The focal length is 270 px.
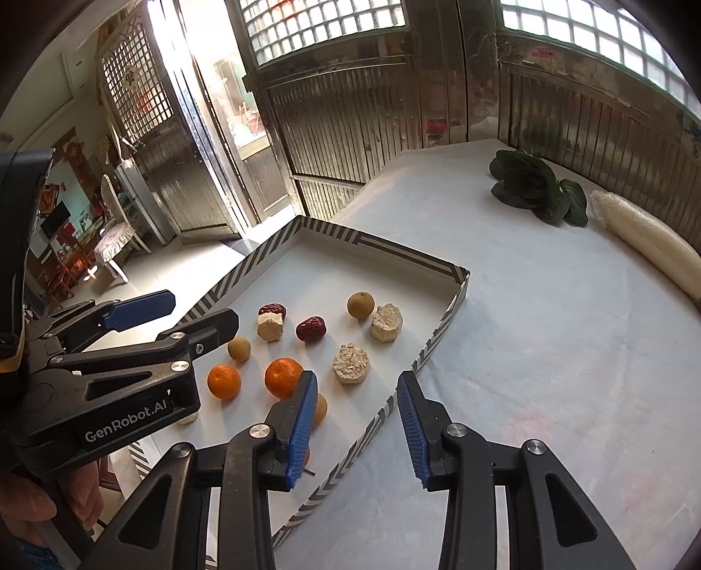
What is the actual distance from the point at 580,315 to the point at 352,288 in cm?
25.1

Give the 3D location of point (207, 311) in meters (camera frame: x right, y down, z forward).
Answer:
(-0.165, 0.000, 0.275)

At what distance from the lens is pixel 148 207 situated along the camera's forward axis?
1.833 metres

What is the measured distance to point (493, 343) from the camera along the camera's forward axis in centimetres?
21.5

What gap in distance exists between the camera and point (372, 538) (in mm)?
140

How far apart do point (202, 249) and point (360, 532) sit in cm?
224.8

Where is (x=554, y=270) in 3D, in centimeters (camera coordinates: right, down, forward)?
(23.4, -4.8, 24.8)

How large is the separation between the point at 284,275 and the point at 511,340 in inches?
10.05

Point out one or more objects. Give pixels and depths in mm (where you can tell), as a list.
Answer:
- wrapped white roll (644, 241)
- dark leafy vegetable (537, 189): 308 mm

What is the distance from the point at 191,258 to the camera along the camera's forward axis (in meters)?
1.873

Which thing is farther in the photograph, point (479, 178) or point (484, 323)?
point (479, 178)

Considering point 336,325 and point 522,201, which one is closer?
point 336,325

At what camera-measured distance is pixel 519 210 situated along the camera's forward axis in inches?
12.63

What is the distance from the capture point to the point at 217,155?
1.409m

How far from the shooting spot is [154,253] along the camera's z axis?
2.152 metres

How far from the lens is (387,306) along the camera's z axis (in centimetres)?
23.5

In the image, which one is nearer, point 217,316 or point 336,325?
point 217,316

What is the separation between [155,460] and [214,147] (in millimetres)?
1831
